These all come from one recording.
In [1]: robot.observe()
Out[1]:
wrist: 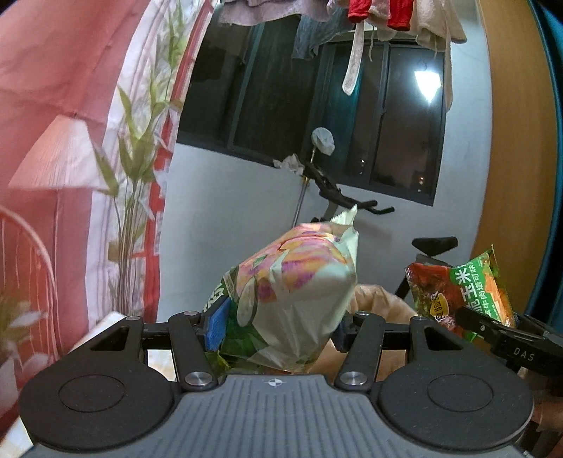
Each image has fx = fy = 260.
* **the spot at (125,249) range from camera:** 62 cm
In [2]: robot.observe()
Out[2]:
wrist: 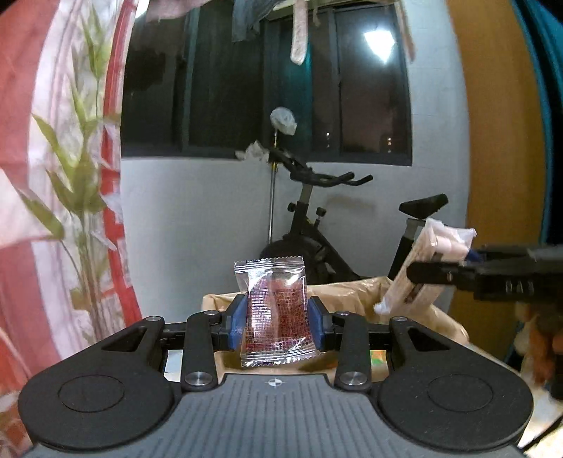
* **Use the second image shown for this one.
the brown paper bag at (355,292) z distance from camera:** 40 cm
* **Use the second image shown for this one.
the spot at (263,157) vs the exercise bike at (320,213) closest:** the exercise bike at (320,213)
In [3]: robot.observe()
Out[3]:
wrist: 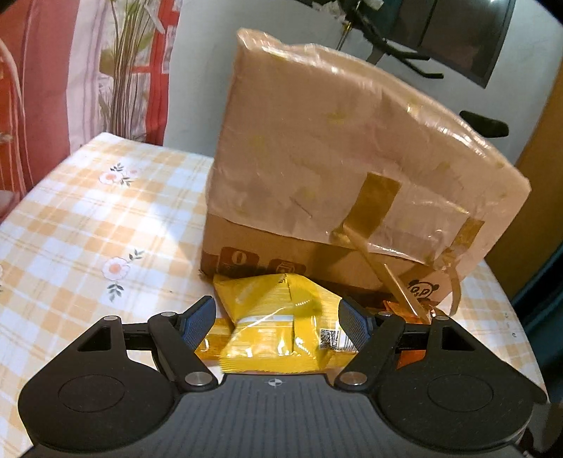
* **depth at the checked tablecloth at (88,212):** 27 cm
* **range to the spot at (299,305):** 17 cm
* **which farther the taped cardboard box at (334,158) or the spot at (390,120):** the taped cardboard box at (334,158)
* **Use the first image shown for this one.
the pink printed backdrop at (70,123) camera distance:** 31 cm
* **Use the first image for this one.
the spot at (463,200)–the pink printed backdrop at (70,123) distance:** 163 cm
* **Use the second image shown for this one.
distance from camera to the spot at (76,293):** 44 cm
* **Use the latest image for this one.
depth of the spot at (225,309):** 22 cm
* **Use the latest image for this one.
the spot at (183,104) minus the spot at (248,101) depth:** 83 cm
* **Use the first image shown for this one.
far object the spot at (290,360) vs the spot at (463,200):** the spot at (463,200)
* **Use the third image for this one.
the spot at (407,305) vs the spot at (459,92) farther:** the spot at (459,92)
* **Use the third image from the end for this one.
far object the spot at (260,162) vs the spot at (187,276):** the spot at (260,162)
